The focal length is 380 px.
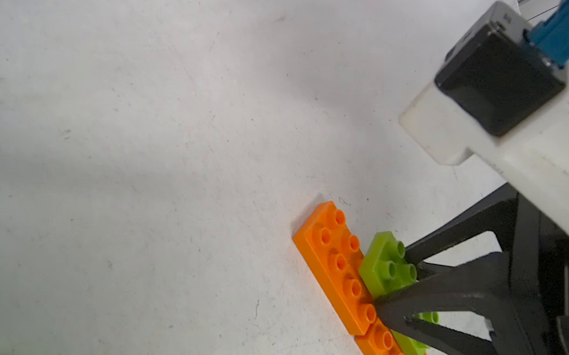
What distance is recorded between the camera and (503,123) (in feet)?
0.442

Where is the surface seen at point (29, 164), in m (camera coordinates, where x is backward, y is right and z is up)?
(-0.124, -0.087, 0.004)

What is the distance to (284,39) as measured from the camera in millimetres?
238

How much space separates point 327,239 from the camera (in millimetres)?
205

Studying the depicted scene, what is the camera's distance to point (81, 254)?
0.129 meters

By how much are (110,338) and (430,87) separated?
14.0cm

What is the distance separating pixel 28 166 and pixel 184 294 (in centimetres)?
7.3

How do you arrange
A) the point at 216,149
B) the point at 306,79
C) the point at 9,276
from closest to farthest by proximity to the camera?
1. the point at 9,276
2. the point at 216,149
3. the point at 306,79

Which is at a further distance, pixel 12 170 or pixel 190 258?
pixel 190 258

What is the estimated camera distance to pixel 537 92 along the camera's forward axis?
127mm

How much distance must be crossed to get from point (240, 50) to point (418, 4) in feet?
0.882

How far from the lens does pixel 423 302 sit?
7.36 inches

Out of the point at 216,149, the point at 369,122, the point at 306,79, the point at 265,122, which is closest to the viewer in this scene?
the point at 216,149

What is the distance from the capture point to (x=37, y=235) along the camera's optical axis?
12.1 cm

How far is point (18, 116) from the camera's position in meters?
0.124

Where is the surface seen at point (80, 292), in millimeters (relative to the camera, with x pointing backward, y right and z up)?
(-126, -70, -37)

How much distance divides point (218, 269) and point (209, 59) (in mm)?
97

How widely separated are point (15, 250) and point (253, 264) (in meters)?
0.098

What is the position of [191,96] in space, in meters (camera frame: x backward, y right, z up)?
(-0.178, -0.044, 0.036)

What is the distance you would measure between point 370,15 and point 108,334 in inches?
11.53

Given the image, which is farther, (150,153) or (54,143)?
(150,153)

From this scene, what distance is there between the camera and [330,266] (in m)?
0.202

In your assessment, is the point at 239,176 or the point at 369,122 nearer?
the point at 239,176
